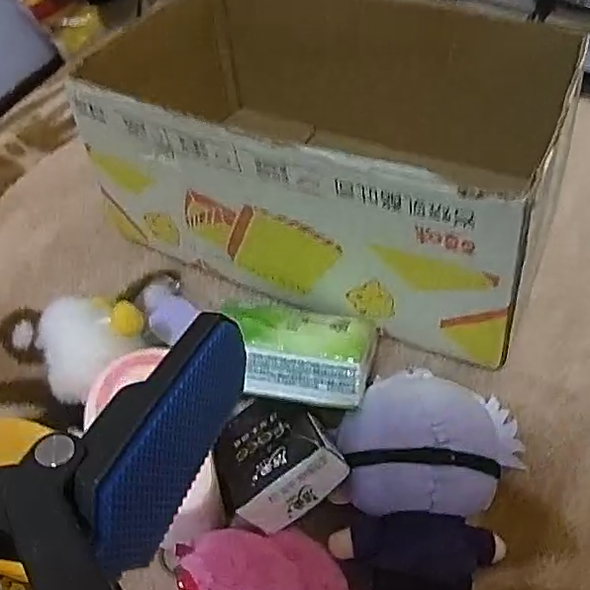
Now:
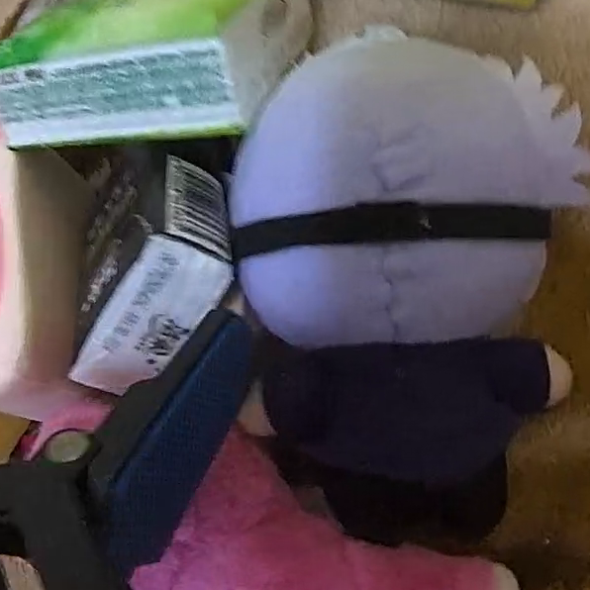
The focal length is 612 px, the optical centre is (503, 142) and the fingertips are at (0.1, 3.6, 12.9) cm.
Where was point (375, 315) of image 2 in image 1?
[423, 496]
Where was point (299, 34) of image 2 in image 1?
[371, 361]
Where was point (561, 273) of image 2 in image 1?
[502, 500]
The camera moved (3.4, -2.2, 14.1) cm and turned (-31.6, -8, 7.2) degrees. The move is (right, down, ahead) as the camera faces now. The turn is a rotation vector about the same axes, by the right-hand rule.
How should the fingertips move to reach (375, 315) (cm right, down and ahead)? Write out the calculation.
Same point in image 1: (423, 496)
Lens distortion: too large to triangulate
Estimated depth ≈ 10.5 cm
Right of the camera ≈ -2.3 cm
Down from the camera ≈ 3.1 cm
Offset = (right, down, depth) − fingertips = (-2.3, 3.1, 10.5) − (0.1, 3.6, 12.9) = (-2.4, -0.5, -2.4) cm
Between the fingers? maybe
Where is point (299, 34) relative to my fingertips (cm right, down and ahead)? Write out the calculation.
Same point in image 1: (371, 361)
Lens distortion: noticeable, but triangulation still works here
Corrected for the turn = (371, 361) rotated by (31.6, 8, -7.2) degrees = (470, 21)
Parallax in x = 470 − 299 = 171 px
Pixels from centre = 470 − 503 = -33 px
Depth = (focal length × move right − pixels from centre × move ahead) / parallax = (612 × 3.4 − (-33) × 14.1) / 171 = (2080.8 − (-465.3)) / 171 = 2546.1 / 171 = 14.9 cm
Right of the camera ≈ -5.2 cm
Down from the camera ≈ -2.8 cm
Offset = (right, down, depth) − fingertips = (-5.2, -2.8, 14.9) − (0.1, 3.6, 12.9) = (-5.3, -6.4, 2.0) cm
Between the fingers? no
